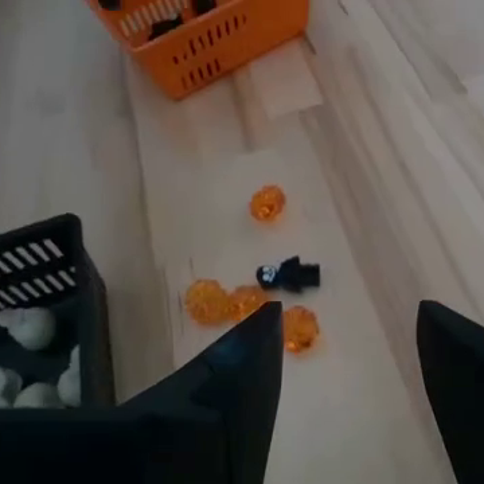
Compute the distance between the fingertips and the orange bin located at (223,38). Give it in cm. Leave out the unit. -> 26.6
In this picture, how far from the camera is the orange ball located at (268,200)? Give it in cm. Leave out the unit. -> 26.1
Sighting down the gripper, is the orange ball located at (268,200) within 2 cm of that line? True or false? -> False.
